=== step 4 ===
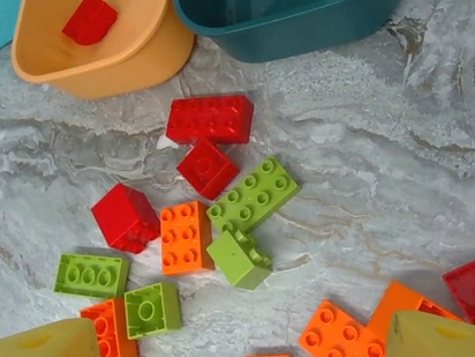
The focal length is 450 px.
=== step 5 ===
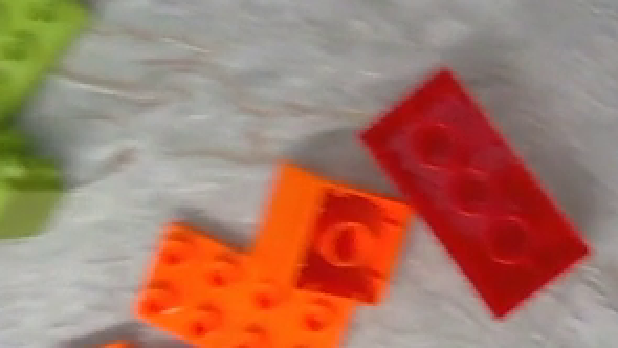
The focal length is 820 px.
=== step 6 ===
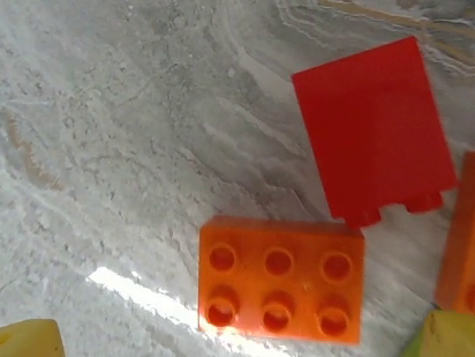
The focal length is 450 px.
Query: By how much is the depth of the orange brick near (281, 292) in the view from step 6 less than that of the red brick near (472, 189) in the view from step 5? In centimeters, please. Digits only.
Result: 9.2
